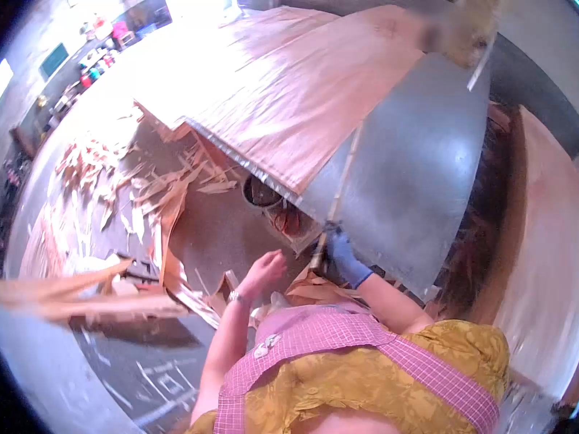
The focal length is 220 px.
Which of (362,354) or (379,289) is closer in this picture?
(362,354)

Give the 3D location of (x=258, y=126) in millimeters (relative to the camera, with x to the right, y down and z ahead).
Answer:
(-124, -348, 810)

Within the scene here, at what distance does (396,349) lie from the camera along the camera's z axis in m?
0.207

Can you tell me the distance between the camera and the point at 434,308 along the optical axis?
45.58 inches

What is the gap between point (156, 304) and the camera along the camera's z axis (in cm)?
85.0

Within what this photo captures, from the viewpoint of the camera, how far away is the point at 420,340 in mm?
210

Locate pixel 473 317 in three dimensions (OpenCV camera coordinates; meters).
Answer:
(1.118, 0.648, 0.919)

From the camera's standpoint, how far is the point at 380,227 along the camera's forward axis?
2.159ft

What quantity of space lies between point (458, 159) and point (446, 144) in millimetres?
82

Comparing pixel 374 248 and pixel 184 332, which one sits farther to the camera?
pixel 184 332

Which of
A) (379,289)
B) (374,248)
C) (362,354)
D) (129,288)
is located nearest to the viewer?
(362,354)

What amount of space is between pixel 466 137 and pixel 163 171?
6.871 ft

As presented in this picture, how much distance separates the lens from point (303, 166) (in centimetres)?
73.6

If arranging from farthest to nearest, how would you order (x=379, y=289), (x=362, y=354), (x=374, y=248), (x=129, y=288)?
1. (x=129, y=288)
2. (x=374, y=248)
3. (x=379, y=289)
4. (x=362, y=354)

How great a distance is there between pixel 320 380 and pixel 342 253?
31.8 cm

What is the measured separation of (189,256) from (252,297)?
1.106 m

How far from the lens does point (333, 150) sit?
742 mm

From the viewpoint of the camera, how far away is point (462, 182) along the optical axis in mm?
679

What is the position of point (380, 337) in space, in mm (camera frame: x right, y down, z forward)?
(115, 161, 244)

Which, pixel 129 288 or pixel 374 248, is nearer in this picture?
pixel 374 248

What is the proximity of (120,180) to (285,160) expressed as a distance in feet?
5.583

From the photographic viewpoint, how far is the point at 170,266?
4.418ft

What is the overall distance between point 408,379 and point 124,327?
2.839 feet
